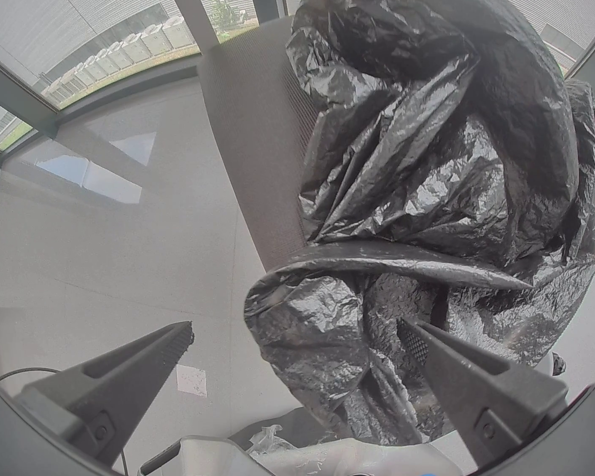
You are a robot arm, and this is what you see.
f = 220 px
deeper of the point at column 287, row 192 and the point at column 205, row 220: the point at column 205, row 220
